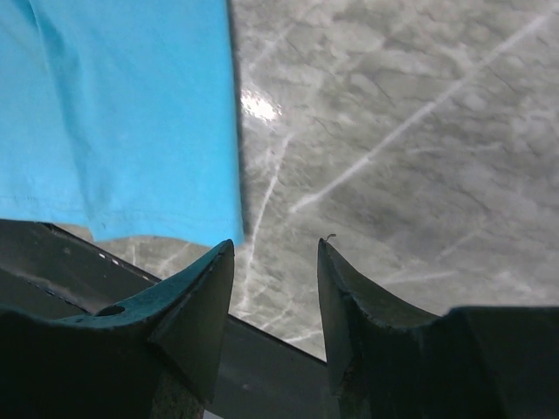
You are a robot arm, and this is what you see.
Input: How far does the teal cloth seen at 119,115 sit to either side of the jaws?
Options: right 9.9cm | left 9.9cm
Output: left 9.9cm
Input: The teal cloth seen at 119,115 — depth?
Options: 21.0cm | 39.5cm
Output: 21.0cm
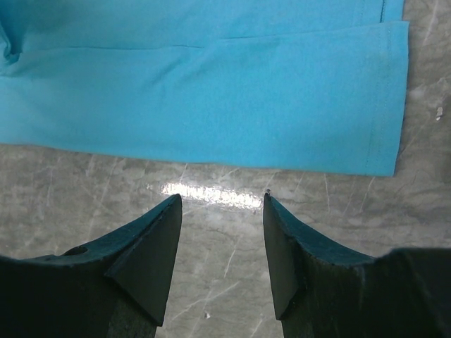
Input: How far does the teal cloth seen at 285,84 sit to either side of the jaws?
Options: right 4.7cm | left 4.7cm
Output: right 4.7cm
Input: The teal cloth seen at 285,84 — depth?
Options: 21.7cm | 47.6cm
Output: 21.7cm
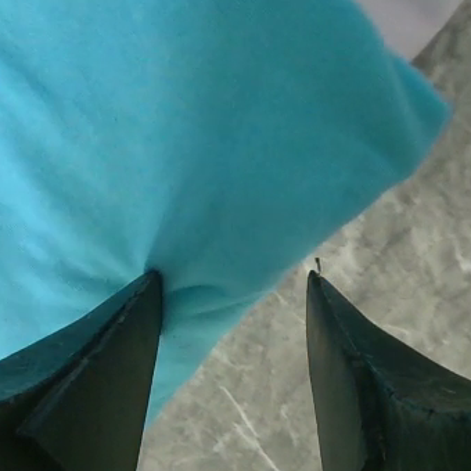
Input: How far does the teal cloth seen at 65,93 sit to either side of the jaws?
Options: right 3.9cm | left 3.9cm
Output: left 3.9cm
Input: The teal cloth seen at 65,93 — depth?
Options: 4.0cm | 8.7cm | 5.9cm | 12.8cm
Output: 12.8cm
